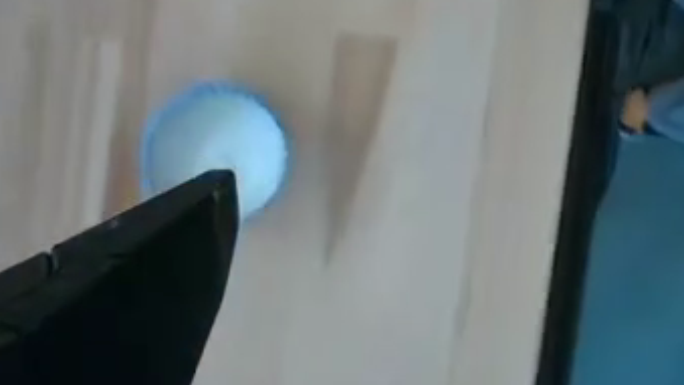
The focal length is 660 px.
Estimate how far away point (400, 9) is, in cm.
33.4
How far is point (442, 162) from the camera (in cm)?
34.8
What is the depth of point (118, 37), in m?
0.299
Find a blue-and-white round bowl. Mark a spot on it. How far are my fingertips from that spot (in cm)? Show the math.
Where the fingertips would meet: at (470, 211), depth ≈ 11.0 cm
Blue-and-white round bowl: at (214, 148), depth ≈ 28.6 cm
Ahead = object depth − fingertip depth = 28.6 − 11.0 = 17.6 cm
Right of the fingertips ≈ -9.6 cm
Down from the fingertips ≈ 0.3 cm
Straight-line distance = √(ahead² + right² + down²) = √(17.6² + (-9.6)² + 0.3²) = 20.1 cm
